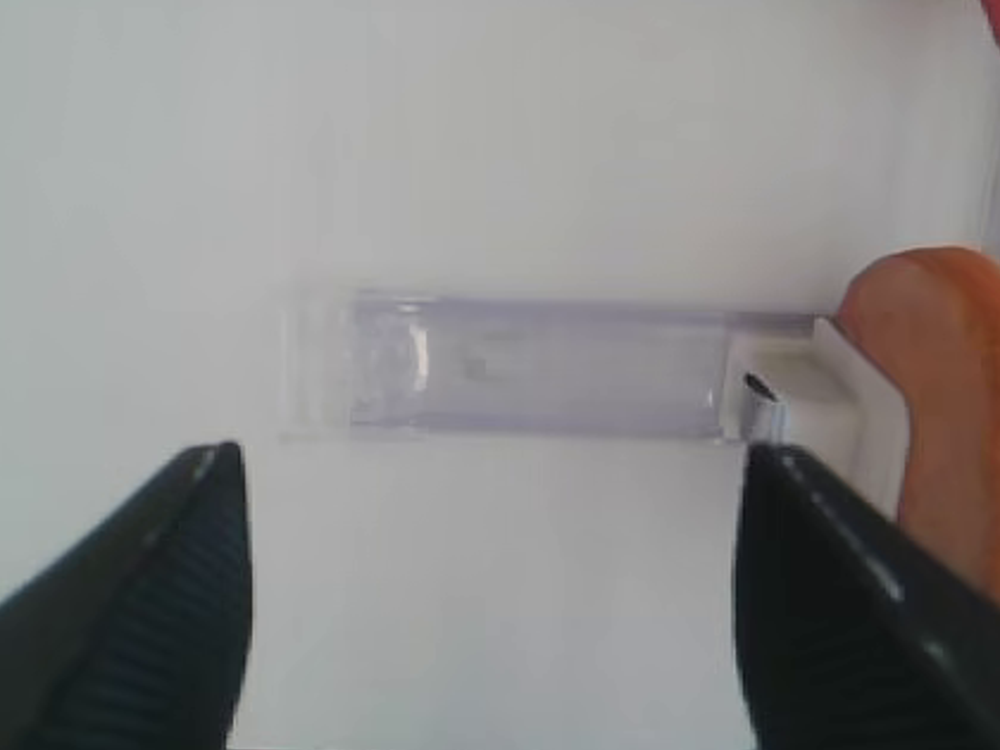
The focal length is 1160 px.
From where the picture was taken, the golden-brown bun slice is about 19.4 cm away.
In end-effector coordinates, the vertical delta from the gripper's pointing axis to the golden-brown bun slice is 4.3 cm down.
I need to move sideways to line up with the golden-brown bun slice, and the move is 8.2 cm to the right.
